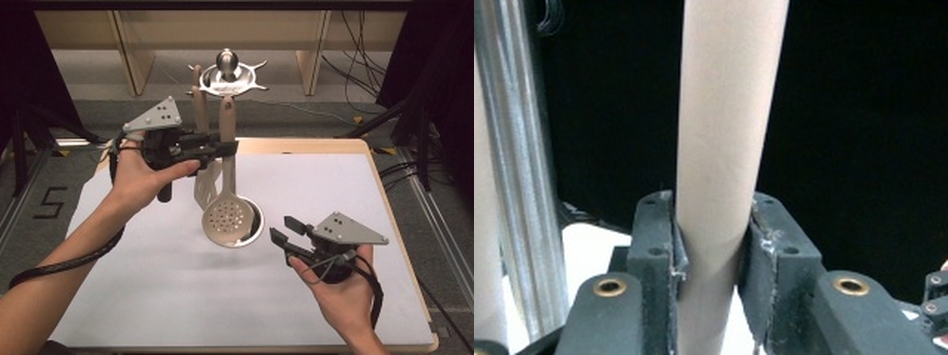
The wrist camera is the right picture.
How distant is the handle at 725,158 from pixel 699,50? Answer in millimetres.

20 mm.

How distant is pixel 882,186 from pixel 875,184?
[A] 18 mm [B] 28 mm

A

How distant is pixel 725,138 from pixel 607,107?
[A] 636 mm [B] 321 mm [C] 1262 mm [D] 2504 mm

C

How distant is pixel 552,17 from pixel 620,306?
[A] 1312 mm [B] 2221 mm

A

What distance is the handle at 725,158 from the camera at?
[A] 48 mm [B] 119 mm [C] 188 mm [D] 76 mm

D

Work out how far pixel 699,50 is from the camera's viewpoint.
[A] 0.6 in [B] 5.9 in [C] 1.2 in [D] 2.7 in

D

